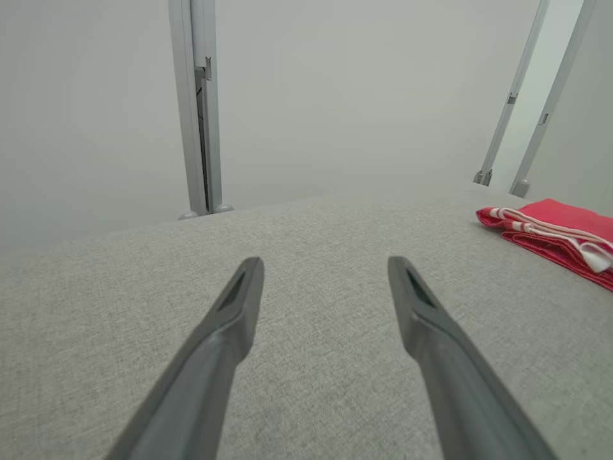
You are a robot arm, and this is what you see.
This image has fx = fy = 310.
Tell me the distance from the camera to point [72, 136]. Give it in millimetres. Number only.
463
Which object, point [36, 52] or point [577, 282], has more distance to the camera?
point [36, 52]
Please identify which of point [299, 174] and point [63, 243] is nearest the camera.
point [63, 243]
From where the camera sits, does point [502, 420] lie nearer than point [415, 341]? Return a boolean.
true
I'm wondering how far point [63, 243] is from point [415, 341]. Give it in millimetres. Number only.
309
